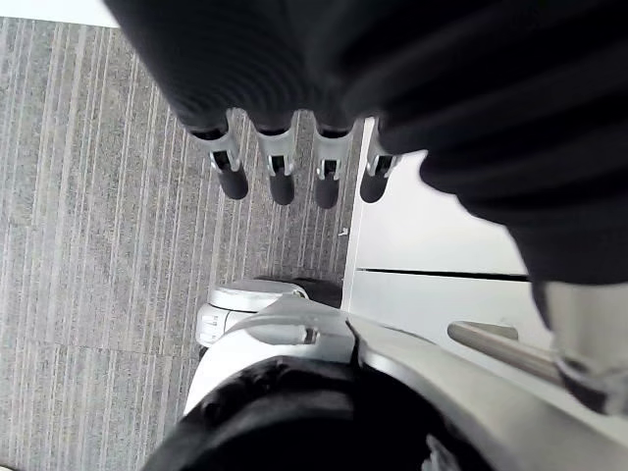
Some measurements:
Question: How far back from the lens is the spot at column 322, row 179 (cm)?
Answer: 17.7 cm

Question: If I drew a straight line from the spot at column 322, row 179 to the spot at column 540, row 271, how long would it be (cm)?
Answer: 12.8 cm

Question: which of the spot at column 94, row 296 and the spot at column 523, row 372 does the camera see from farther away
Answer: The spot at column 94, row 296

Question: Need the farther of the spot at column 519, row 414 and the spot at column 191, row 202 from the camera.
Answer: The spot at column 191, row 202

